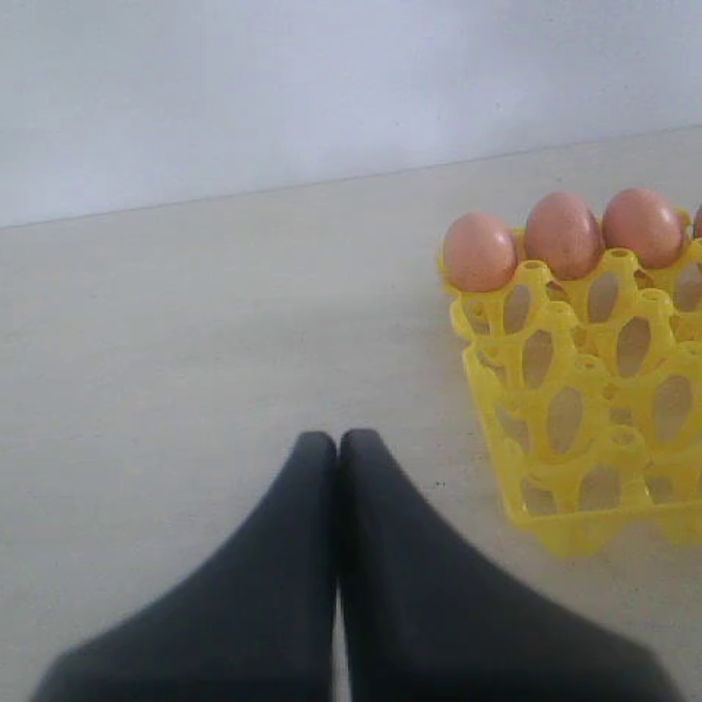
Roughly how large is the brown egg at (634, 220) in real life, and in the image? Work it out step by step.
True span ≈ 3.6 cm
Opposite edges: (609, 206), (681, 247)
Span in pixels = √((681 - 609)² + (247 - 206)²) = 83 px
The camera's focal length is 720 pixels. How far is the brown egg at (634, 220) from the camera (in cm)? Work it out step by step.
Depth = focal length × true span / span in pixels = 720 × 3.6 / 83 = 31.2 cm
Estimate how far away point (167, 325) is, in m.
0.42
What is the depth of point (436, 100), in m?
0.50
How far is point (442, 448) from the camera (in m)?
0.31
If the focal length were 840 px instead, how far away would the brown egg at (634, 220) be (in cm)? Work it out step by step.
Depth = focal length × true span / span in pixels = 840 × 3.6 / 83 = 36.4 cm
